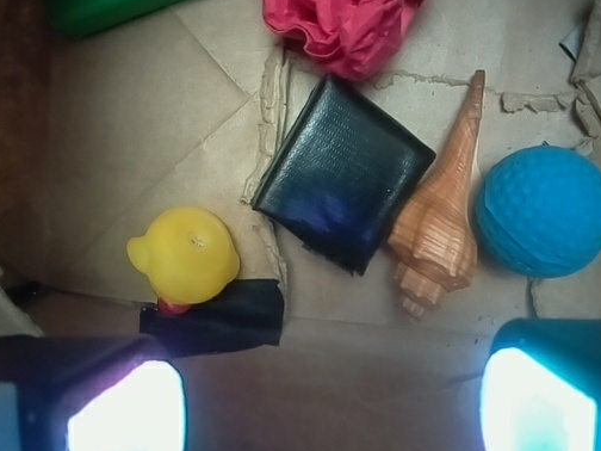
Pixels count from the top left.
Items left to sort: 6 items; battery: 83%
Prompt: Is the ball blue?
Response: Yes, the ball is blue.

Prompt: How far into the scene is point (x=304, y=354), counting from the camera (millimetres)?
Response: roughly 149 mm

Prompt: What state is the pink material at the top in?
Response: Crumpled

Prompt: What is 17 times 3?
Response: 51

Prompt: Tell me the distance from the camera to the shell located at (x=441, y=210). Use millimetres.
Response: roughly 115 mm

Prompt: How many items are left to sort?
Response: There are 6 items left to sort.

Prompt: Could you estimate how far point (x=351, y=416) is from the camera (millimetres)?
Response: roughly 151 mm

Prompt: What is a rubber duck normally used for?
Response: It is normally used as a bath toy.

